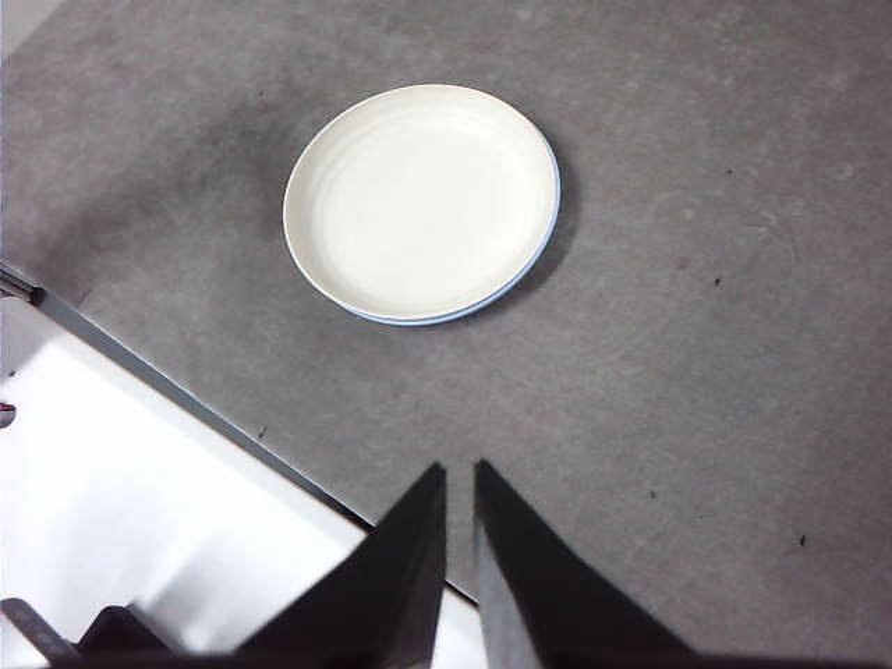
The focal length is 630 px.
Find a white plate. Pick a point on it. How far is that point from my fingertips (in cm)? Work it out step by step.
Where the fingertips would meet: at (462, 483), depth ≈ 12.3 cm
White plate: at (423, 195), depth ≈ 48.8 cm
Forward = object depth − fingertip depth = 48.8 − 12.3 = 36.5 cm
Right of the fingertips ≈ -2.8 cm
Down from the fingertips ≈ -13.6 cm
Total distance = √(forward² + right² + down²) = √(36.5² + (-2.8)² + (-13.6)²) = 39.1 cm
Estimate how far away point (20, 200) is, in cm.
59.9
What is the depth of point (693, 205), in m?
0.442
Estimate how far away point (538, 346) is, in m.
0.427
